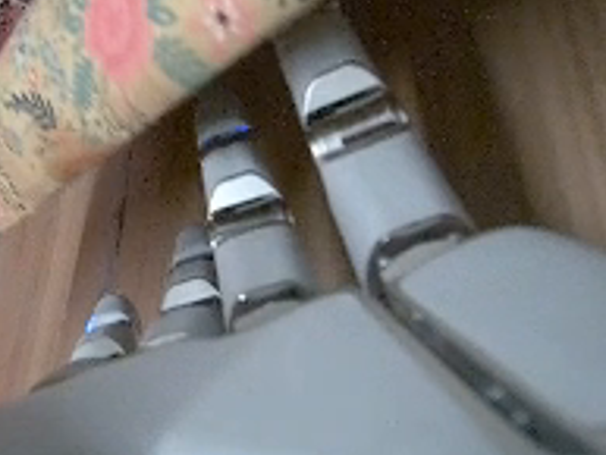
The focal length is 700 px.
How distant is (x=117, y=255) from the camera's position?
1.103 ft

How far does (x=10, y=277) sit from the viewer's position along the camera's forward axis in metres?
0.499

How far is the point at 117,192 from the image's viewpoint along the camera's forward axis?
36.6 centimetres

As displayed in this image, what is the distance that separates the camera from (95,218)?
0.380 m

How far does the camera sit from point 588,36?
169 mm

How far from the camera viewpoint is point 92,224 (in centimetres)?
38.0
